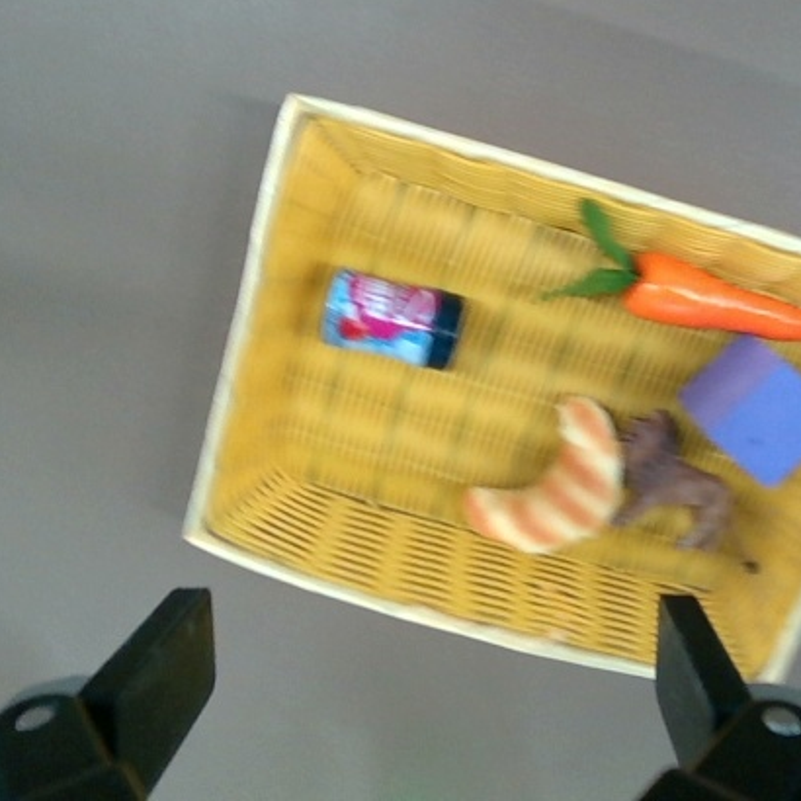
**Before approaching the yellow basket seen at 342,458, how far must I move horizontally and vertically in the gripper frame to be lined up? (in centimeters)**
left: 8.7, down: 6.3

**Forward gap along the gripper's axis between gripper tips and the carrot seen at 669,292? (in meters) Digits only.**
0.291

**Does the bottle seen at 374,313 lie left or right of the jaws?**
left

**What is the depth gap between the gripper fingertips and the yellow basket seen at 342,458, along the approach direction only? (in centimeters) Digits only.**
34.1

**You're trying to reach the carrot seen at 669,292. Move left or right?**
right

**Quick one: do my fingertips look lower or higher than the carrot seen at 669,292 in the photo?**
lower

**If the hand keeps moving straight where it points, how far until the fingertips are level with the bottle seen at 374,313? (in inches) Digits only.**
10.8

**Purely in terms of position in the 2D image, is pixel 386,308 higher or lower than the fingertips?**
higher

